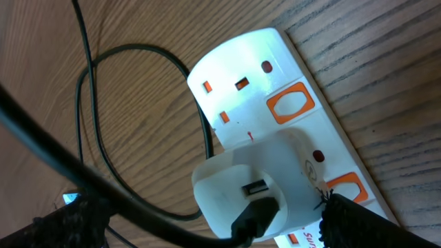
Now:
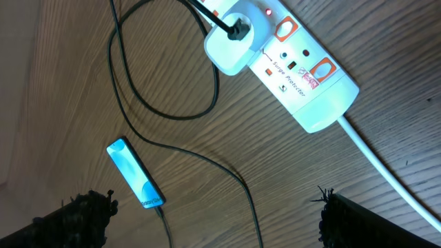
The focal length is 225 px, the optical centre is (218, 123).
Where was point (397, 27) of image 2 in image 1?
out of view
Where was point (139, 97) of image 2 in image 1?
[106, 159]
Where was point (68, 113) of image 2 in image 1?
hidden
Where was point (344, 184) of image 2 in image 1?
out of view
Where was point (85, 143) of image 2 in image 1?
[43, 175]
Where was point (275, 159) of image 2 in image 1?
out of view
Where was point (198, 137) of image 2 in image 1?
hidden
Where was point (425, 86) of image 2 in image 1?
out of view
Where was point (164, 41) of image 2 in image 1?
[147, 107]
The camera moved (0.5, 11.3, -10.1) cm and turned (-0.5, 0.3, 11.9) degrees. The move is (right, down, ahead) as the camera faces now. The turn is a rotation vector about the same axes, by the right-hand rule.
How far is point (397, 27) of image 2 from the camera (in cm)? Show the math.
In image 1: out of view, so can't triangulate
Depth by eye ≈ 19.5 cm
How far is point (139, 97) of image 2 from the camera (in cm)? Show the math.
In image 1: (106, 159)
Lens distortion: small
Without the rotation = (106, 159) rotated by (0.5, -0.3, -11.9) degrees = (114, 180)
Parallax in y = 180 − 97 = 83 px
Pixels from centre = 180 − 123 = 57 px
Depth = (focal length × move down − pixels from centre × move ahead) / parallax = (225 × 11.3 − 57 × (-10.1)) / 83 = (2542.5 − (-575.7)) / 83 = 3118.2 / 83 = 37.6 cm
